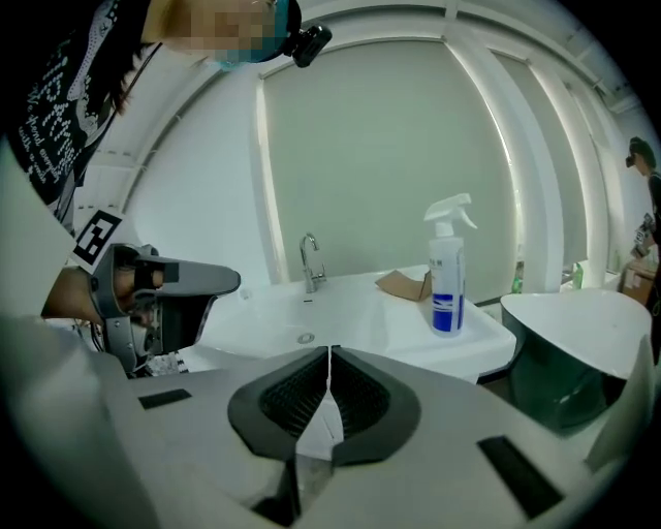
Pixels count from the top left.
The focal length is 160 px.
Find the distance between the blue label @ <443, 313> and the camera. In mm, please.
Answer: 231 millimetres
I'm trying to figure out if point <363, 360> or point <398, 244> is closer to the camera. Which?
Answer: point <363, 360>
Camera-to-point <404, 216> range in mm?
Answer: 757 millimetres
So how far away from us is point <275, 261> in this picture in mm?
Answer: 874 millimetres
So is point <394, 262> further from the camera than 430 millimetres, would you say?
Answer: yep
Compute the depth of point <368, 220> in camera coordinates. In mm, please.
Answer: 803 millimetres
